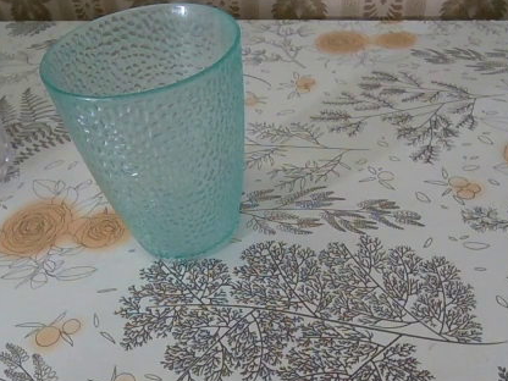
[request] Please report the distance between the lens and the teal cup seen at (153, 127).
(a) 16.4 cm (b) 23.0 cm
[reply] (a)
[request] wondering how long the teal cup seen at (153, 127) is
(a) 23.5 cm (b) 11.1 cm (c) 5.2 cm
[reply] (b)
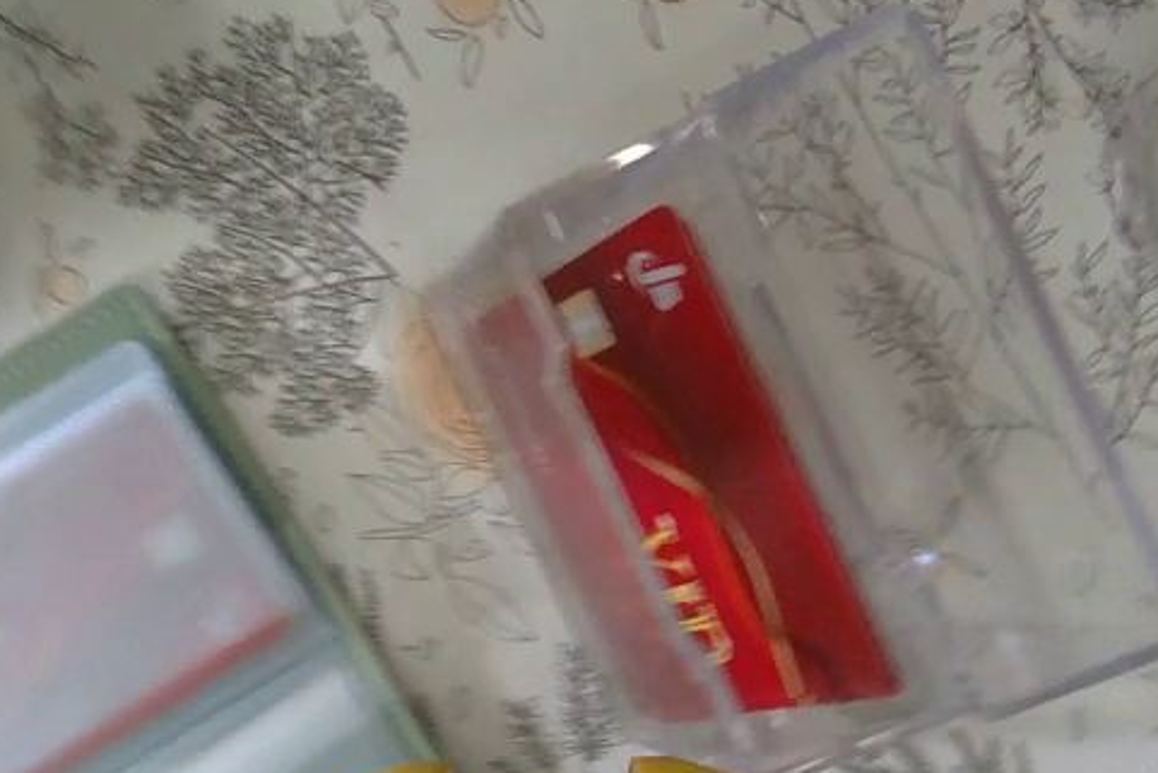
[request] Please report the distance between the lens and the box seen at (1005, 449).
(a) 3.6 cm (b) 6.3 cm (c) 11.1 cm (d) 19.7 cm
[reply] (d)
